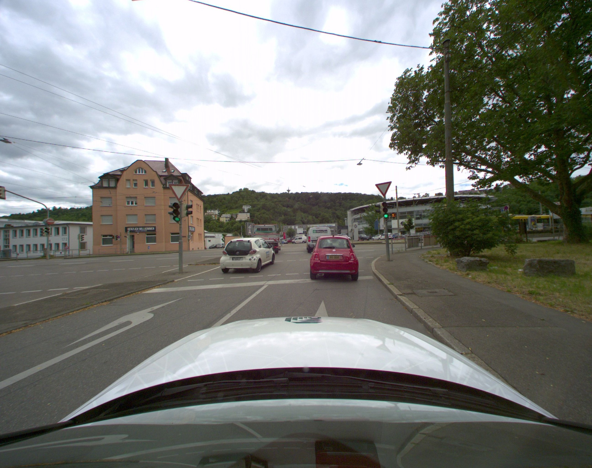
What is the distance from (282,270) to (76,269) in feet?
37.8

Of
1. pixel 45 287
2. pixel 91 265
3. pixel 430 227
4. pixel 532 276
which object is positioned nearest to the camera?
pixel 532 276

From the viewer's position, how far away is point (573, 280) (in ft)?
16.8

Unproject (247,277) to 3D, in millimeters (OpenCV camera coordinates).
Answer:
(-1958, 1647, 8248)

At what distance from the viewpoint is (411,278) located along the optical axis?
6.64 meters

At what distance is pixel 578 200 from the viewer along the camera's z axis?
13406mm

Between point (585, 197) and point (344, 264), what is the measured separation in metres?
17.3

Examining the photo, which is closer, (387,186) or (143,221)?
(387,186)

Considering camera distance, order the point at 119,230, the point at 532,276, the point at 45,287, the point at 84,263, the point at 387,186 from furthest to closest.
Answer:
the point at 119,230
the point at 84,263
the point at 387,186
the point at 45,287
the point at 532,276

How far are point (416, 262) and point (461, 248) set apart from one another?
74.3 inches

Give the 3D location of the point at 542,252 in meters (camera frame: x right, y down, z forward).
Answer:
(11.97, 0.95, 10.96)

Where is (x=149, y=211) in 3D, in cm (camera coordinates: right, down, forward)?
(-2726, -371, 4013)

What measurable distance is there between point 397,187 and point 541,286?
53.9m

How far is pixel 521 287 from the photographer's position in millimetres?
4966

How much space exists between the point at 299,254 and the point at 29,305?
12579 mm

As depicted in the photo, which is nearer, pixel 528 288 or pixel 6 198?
pixel 528 288

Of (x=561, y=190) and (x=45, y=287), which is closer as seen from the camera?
(x=45, y=287)

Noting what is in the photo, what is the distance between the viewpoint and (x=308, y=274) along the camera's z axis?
8.37 meters

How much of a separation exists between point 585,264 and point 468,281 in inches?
202

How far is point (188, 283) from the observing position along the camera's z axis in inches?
290

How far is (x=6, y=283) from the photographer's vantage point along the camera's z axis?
8737 mm

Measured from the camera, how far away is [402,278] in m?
6.63

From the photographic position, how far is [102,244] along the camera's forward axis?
38862mm
